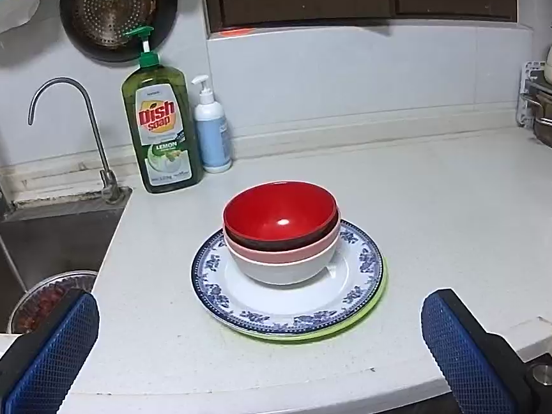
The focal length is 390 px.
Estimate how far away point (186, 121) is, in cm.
64.4
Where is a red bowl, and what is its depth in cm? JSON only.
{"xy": [281, 208], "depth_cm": 45.1}
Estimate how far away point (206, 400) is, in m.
0.30
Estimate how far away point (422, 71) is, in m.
0.74
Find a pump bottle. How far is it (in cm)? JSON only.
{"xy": [213, 126], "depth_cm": 68.2}
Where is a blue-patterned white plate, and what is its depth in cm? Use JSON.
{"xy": [257, 308], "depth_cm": 38.2}
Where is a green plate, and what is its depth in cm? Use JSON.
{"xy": [375, 299], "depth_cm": 36.9}
